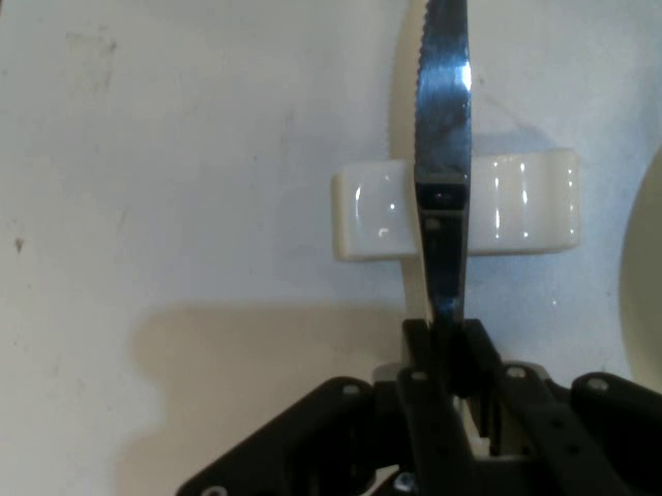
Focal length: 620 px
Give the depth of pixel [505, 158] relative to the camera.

19.3 cm

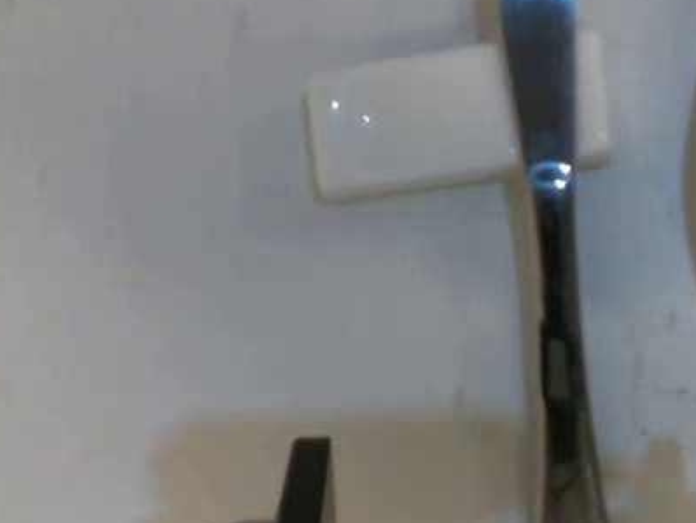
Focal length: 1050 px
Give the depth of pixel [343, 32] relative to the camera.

28.3 cm

